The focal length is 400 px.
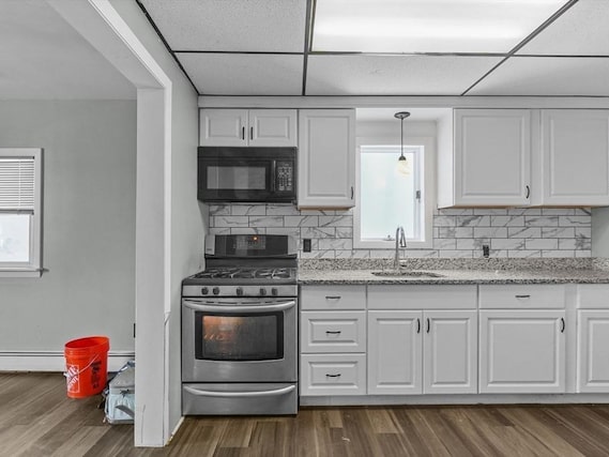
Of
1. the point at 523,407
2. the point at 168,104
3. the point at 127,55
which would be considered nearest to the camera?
the point at 127,55

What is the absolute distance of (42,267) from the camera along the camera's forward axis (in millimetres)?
3418

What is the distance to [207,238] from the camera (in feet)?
10.7

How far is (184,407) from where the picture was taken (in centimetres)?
262

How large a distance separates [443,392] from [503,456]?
60cm

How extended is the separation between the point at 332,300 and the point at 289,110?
1.46 m

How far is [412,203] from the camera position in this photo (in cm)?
357

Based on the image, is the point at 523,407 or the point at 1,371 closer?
the point at 523,407

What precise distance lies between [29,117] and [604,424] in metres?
4.86

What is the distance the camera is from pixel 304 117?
3071 mm

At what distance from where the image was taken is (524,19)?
2.00m

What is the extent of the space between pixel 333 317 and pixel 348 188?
3.21 feet

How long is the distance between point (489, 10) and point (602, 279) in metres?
1.98

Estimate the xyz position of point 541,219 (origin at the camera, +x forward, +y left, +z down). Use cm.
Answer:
(343, -200, -7)

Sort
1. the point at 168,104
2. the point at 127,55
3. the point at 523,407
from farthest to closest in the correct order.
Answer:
the point at 523,407 → the point at 168,104 → the point at 127,55

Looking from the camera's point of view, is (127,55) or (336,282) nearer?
(127,55)

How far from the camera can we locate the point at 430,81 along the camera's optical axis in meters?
2.79

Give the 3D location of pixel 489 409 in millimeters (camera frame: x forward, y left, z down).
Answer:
(2763, -1263, 1235)

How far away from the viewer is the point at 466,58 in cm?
242

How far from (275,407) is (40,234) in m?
2.47

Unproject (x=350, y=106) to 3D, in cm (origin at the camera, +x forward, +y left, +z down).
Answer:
(308, -35, -93)

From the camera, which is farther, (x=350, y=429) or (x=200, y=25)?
(x=350, y=429)

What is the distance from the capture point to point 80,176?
344 centimetres
